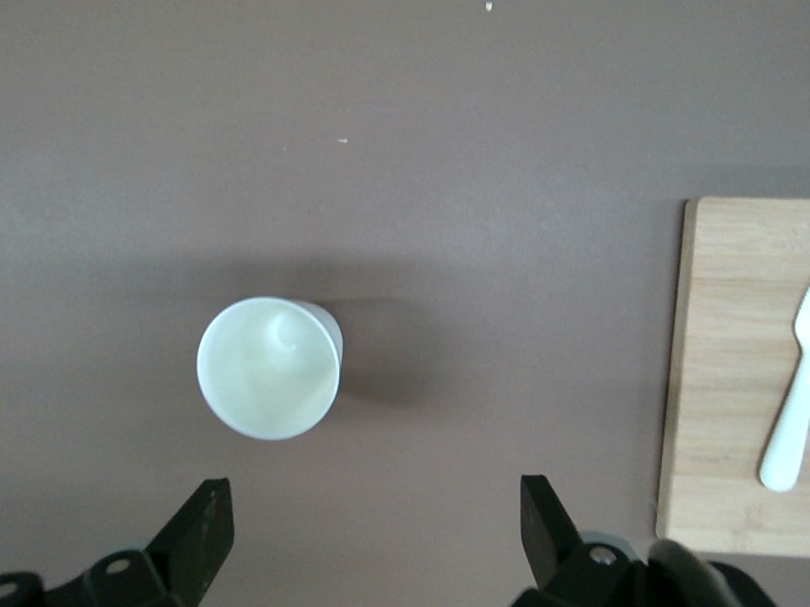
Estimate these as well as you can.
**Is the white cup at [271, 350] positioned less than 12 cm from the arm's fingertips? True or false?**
false

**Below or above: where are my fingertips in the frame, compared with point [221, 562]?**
above

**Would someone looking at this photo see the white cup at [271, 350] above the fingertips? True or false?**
true

